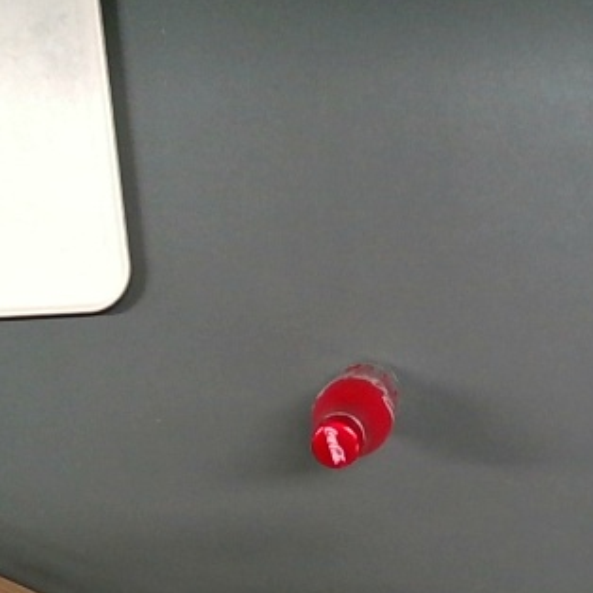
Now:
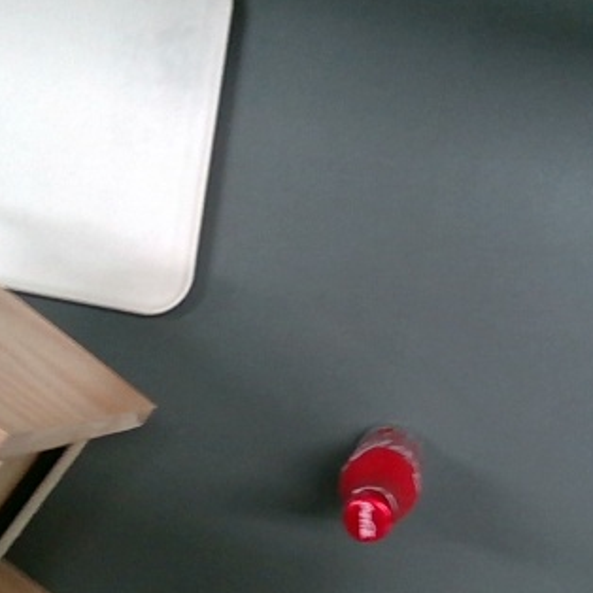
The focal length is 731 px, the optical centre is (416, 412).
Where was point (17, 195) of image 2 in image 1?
out of view
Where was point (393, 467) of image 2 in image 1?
[360, 393]
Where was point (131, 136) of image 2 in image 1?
[34, 138]
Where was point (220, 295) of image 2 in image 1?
[161, 275]
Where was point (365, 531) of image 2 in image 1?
[336, 456]
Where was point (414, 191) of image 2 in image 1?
[325, 122]
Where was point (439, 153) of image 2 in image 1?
[340, 78]
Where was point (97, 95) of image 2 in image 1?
out of view
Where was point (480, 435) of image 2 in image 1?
[451, 351]
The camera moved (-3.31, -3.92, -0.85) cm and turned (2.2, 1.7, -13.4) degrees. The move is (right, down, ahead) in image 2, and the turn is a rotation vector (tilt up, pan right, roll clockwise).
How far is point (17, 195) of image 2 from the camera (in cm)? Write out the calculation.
Same point in image 1: out of view, so can't triangulate
Depth ≈ 57.3 cm
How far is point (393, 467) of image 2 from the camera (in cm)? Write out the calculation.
Same point in image 1: (360, 393)
Lens distortion: small
With the camera's turn undone = (360, 393) rotated by (-2.2, -1.7, 13.4) degrees = (341, 406)
Shift in y = 406 - 467 = -61 px
Pixels from centre = 406 - 412 = -6 px
Depth = (focal length · move down - pixels from centre · move ahead) / shift = (731 · (-3.92) - (-6) · (-0.85)) / (-61) = (-2865.52 - 5.1) / (-61) = -2870.62 / (-61) = 47.1 cm
